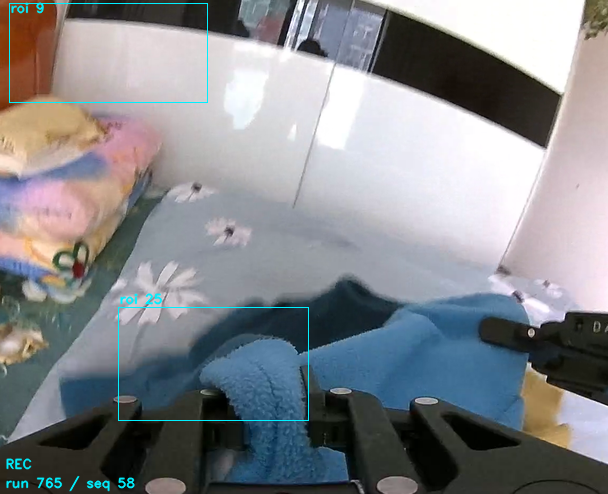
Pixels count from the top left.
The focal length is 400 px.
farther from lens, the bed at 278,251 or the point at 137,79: the point at 137,79
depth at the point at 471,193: 1.6m
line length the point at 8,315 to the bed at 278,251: 0.6m
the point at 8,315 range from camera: 0.5m
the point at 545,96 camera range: 1.4m
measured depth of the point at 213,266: 0.8m
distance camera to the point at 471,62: 1.4m
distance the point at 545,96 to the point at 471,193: 0.6m
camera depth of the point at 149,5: 1.2m
